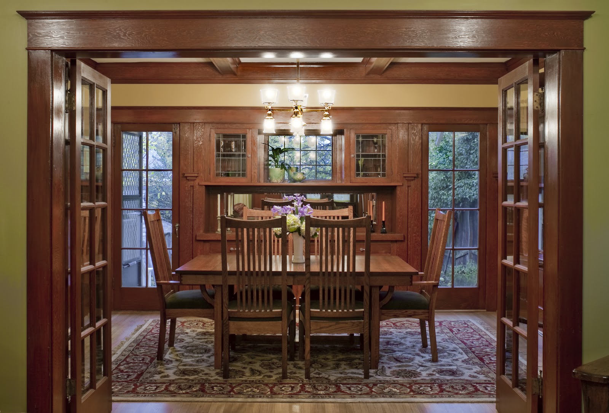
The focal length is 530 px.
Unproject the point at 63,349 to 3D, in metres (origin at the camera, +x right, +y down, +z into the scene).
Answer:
(-1.17, 0.69, 2.56)

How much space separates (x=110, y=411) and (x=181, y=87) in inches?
138

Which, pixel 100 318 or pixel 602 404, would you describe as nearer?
pixel 602 404

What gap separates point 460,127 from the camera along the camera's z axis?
18.5 feet

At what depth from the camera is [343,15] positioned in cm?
249

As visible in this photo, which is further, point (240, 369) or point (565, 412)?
point (240, 369)

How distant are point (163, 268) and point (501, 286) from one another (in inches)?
97.0

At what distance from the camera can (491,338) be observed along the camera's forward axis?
4.58 meters

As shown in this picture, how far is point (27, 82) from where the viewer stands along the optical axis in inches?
98.3

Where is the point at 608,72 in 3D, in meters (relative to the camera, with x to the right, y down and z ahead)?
(1.44, -0.64, 2.50)

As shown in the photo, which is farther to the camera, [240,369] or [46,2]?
[240,369]

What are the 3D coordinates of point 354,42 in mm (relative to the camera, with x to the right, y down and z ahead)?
(239, -780, 2504)

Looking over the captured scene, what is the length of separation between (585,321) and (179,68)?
4.06m

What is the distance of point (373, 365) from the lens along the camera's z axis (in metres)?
3.74

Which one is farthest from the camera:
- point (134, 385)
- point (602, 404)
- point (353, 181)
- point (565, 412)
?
point (353, 181)

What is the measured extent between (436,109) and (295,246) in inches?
98.6

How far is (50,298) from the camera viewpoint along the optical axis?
2516 mm

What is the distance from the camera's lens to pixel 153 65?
5.07m

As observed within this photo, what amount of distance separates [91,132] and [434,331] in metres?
2.70

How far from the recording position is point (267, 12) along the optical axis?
248 cm

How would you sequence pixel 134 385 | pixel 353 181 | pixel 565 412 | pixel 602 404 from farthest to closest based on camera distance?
pixel 353 181 > pixel 134 385 > pixel 565 412 > pixel 602 404

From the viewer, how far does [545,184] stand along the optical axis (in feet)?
8.44

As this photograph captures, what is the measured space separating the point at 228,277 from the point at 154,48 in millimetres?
1658
